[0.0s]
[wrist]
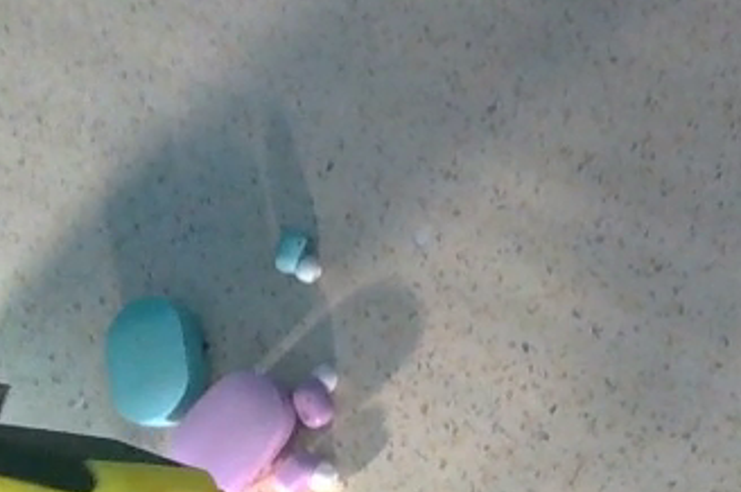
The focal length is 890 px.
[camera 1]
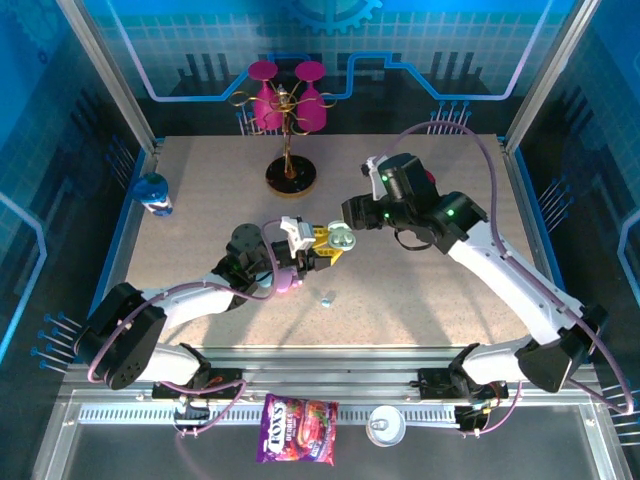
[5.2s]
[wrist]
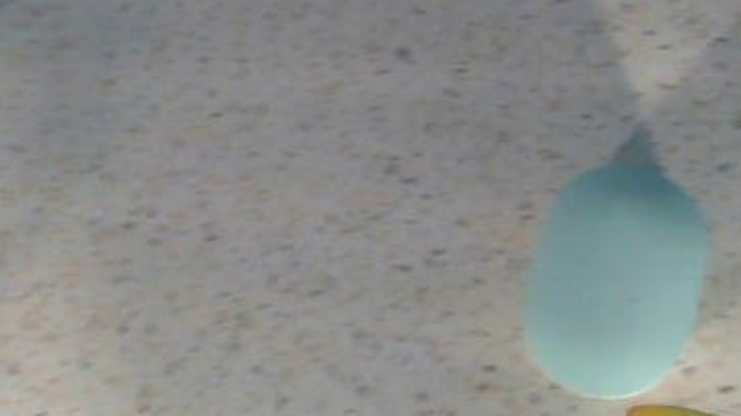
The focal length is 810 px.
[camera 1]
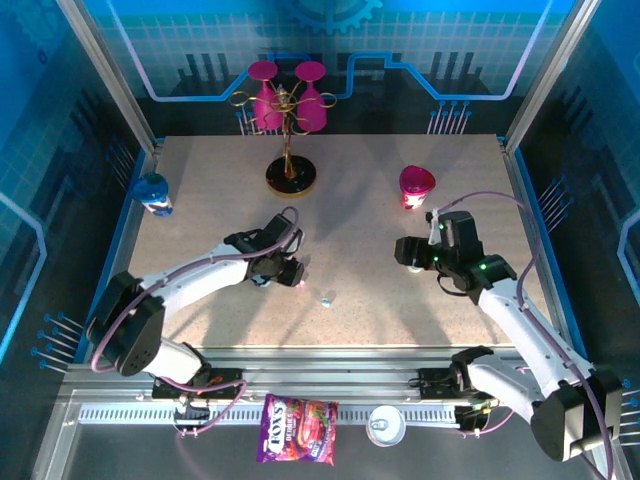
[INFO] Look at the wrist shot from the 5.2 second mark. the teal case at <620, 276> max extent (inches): 2.5
